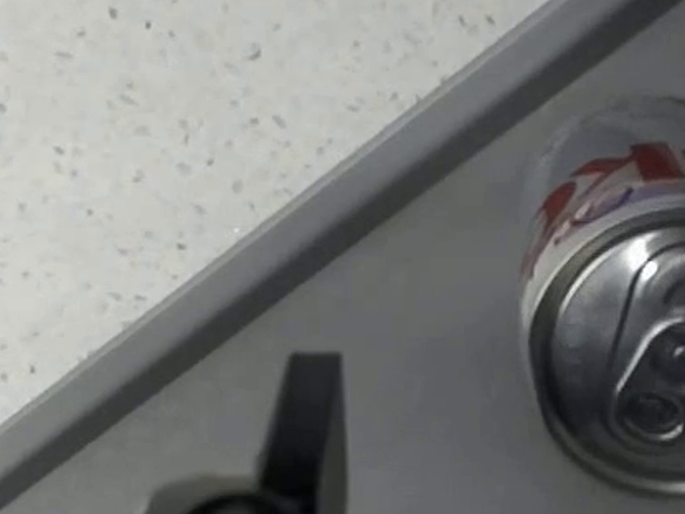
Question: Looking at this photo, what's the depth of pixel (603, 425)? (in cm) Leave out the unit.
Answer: 20.4

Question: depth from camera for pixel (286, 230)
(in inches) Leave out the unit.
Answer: 12.1

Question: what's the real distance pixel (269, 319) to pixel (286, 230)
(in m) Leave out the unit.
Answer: 0.029

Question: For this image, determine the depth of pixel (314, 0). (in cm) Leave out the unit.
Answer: 30.0

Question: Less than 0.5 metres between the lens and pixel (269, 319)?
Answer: yes

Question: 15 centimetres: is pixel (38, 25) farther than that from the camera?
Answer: yes

